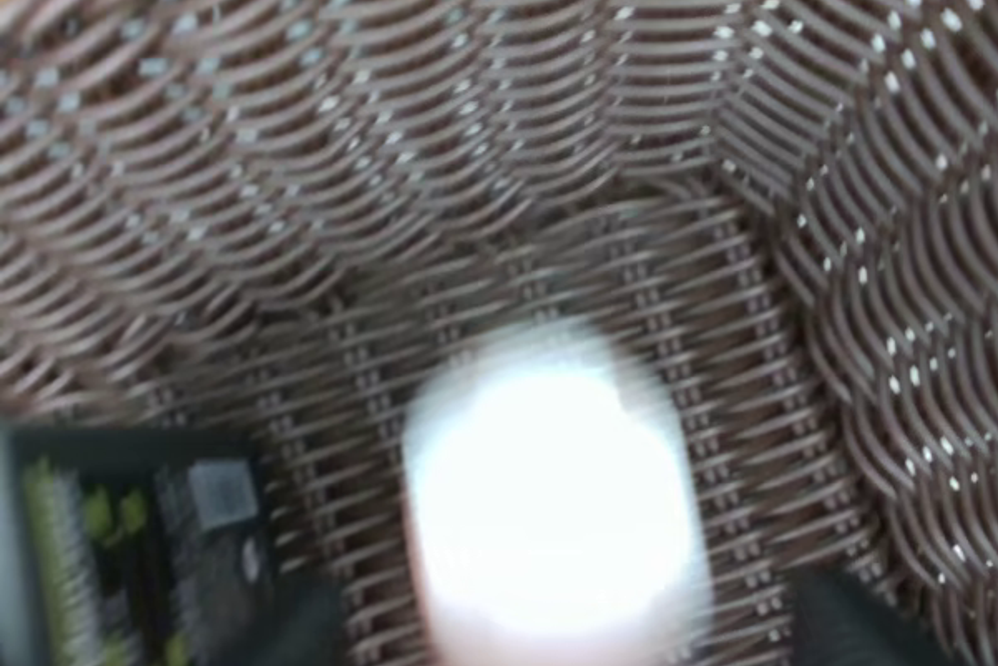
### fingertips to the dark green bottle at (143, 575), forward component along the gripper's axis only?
0.018 m

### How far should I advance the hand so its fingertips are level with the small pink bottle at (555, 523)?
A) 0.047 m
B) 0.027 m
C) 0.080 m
C

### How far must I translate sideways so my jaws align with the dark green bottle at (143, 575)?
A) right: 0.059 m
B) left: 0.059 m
B

